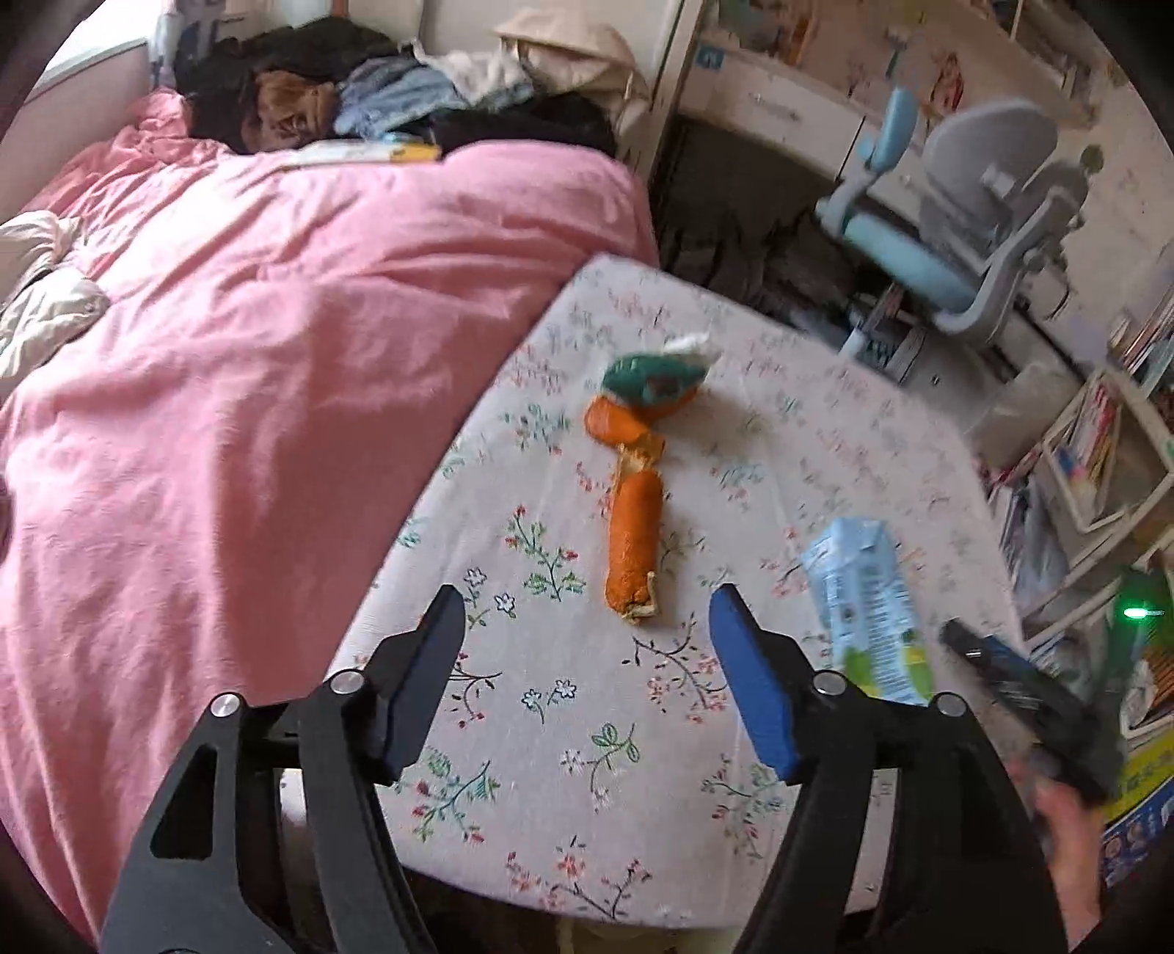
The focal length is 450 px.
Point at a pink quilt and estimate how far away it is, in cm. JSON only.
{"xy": [218, 465], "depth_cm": 15.7}
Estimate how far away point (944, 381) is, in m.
0.849
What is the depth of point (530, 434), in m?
0.258
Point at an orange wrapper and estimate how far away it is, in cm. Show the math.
Location: (633, 534)
Edge pixels: (609, 537), (658, 539)
Size in pixels = √((658 - 609)² + (539 - 537)²) = 49 px
Actual size ≈ 2.4 cm
Distance from the camera = focal length × actual size / size in pixels = 450 × 2.4 / 49 = 22.0 cm
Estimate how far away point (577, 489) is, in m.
0.244
